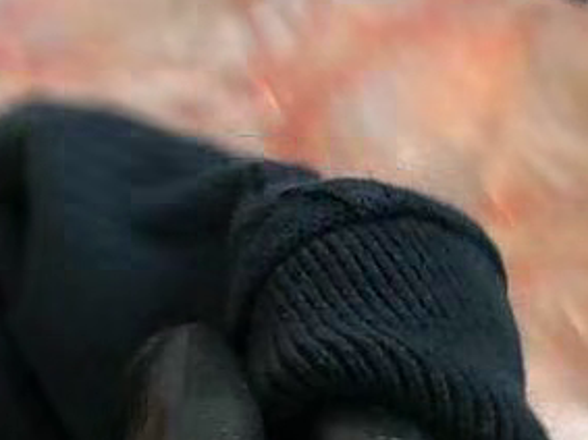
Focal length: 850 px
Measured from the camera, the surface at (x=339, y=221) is 8.5 centimeters away.
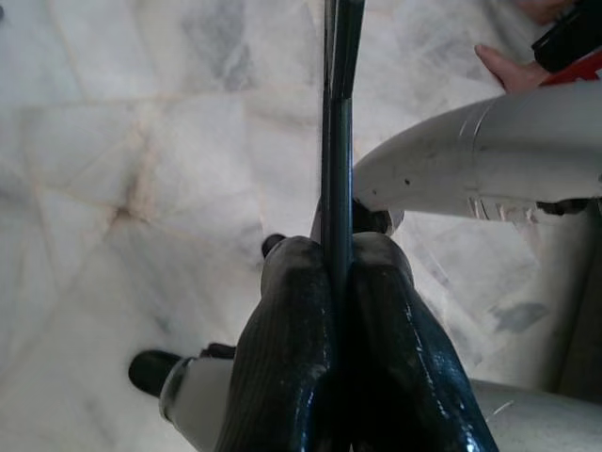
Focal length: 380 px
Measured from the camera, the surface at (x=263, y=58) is 88.7 centimeters away.
